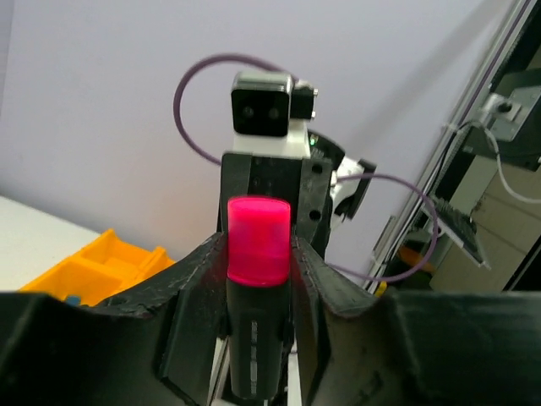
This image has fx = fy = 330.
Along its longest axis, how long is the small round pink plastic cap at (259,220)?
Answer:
The estimated length of the small round pink plastic cap at (259,220) is 3.7cm.
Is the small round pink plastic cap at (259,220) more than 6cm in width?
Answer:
Nope.
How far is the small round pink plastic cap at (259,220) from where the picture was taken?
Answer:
The depth of the small round pink plastic cap at (259,220) is 13.1cm.
